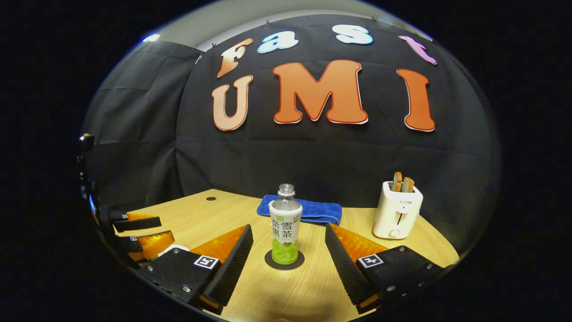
the point at <273, 94> depth estimate (inches): 21.0
range the point at <279, 126> to the coaster at <285, 266> (inches): 20.9
the bottle at <285, 230> observed depth (inches): 9.1
the coaster at <285, 266> depth (from camera) (inches): 9.8
dist the point at <199, 194> to the bottle at <285, 230> (inches): 26.3
farther from viewpoint the point at <310, 126> vs the point at <199, 194>: point at <199, 194>
estimated 3D distance, the point at <346, 156> to the point at <310, 126> (inches): 7.1
the point at <279, 126> depth estimate (inches): 21.7
